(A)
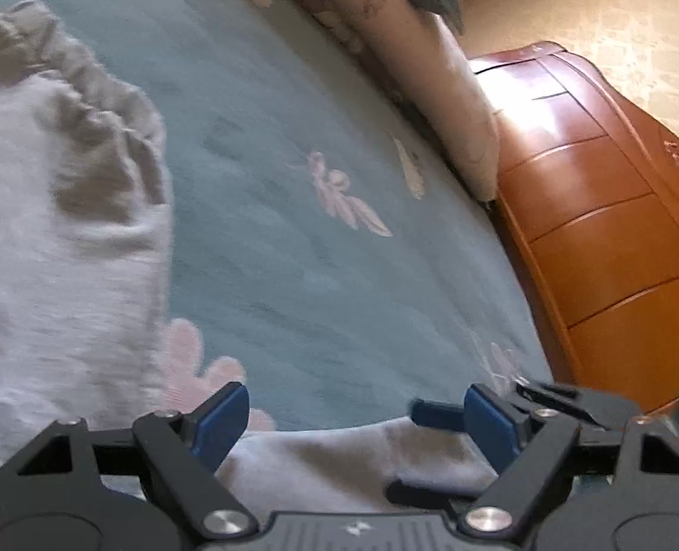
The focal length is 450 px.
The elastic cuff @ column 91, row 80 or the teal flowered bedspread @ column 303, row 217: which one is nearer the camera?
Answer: The elastic cuff
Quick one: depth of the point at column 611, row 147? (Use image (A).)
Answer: Approximately 108.2 centimeters
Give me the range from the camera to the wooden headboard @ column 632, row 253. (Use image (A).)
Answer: Approximately 89.6 centimeters
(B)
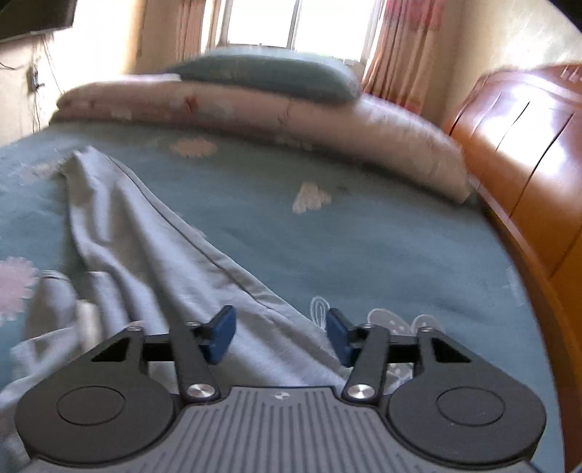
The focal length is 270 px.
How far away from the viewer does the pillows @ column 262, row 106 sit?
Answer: Approximately 71.5 centimeters
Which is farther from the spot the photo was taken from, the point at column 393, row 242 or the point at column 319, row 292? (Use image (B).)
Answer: The point at column 393, row 242
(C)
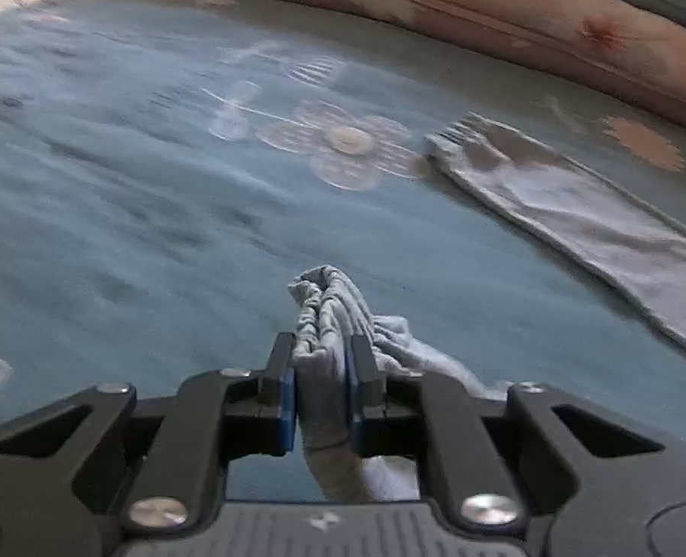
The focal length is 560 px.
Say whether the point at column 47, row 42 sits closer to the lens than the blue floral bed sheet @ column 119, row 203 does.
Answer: No
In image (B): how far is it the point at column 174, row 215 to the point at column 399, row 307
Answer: Approximately 37.6 centimeters
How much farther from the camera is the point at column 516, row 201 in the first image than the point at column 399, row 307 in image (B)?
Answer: 79.8 centimeters
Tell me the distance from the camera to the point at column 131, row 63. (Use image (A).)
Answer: Approximately 23.2 centimeters
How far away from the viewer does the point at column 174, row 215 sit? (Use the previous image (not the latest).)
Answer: Approximately 42.6 centimeters
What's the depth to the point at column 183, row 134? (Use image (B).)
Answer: Approximately 77.7 centimeters
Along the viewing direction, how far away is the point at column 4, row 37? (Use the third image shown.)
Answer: Approximately 66.4 centimeters
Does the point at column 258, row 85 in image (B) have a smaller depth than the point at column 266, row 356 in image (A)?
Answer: No
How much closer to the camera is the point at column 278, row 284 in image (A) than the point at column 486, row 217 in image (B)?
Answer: 37.6 centimeters
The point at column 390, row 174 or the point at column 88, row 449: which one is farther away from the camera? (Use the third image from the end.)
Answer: The point at column 390, row 174
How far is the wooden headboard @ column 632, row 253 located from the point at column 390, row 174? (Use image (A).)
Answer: Approximately 72.0 centimeters
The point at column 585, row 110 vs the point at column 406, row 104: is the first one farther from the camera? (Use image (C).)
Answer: Yes
